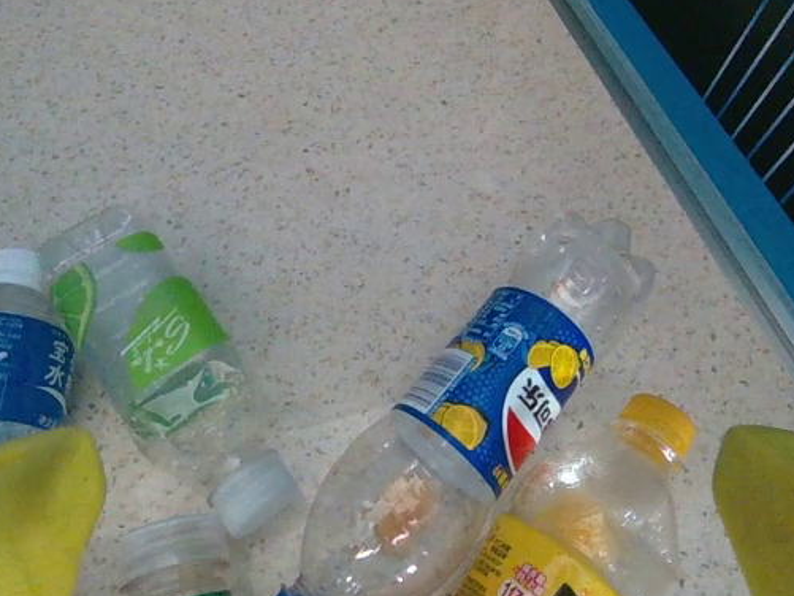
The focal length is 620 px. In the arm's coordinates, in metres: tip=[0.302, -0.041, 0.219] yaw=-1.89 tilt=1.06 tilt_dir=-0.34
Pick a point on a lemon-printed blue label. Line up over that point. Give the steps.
Lemon-printed blue label: pixel (498, 412)
Going straight down, the gripper lands at: (396, 573)
Error right in the image: about 0.041 m
Error up in the image: about 0.055 m
Image right, in the arm's axes = (cos(yaw), sin(yaw)) = (cos(-1.89), sin(-1.89)) = (-0.314, -0.949)
Image up, in the arm's axes = (-sin(yaw), cos(yaw)) = (0.949, -0.314)
Move = error right * image right + error up * image up = 0.041 * (-0.314, -0.949) + 0.055 * (0.949, -0.314) = (0.039, -0.056) m
Target = tip + move = (0.302, -0.041) + (0.039, -0.056) = (0.341, -0.097) m
Length of the move = sqrt(0.039^2 + (-0.056)^2) = 0.068 m
Lined up already (within 0.02 m)? 0.068 >= 0.02, so no
